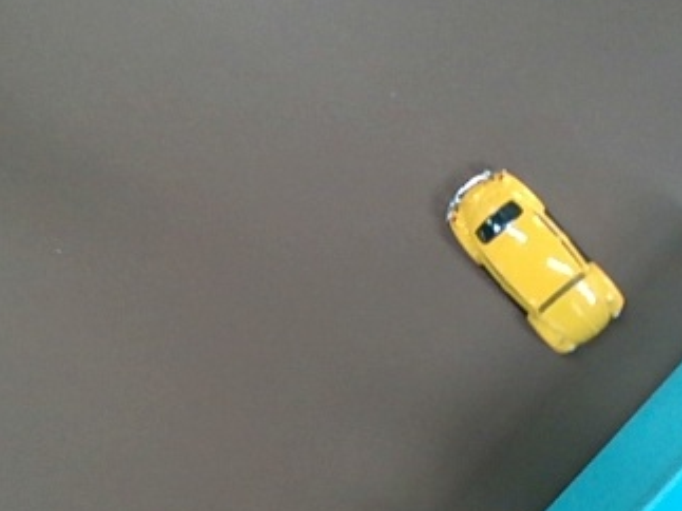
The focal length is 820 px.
Q: Width across the car, please. (in mm)
A: About 42 mm.
Q: Please estimate the real-world length of the car, taking its longest visible dimension. (in mm)
A: About 107 mm.
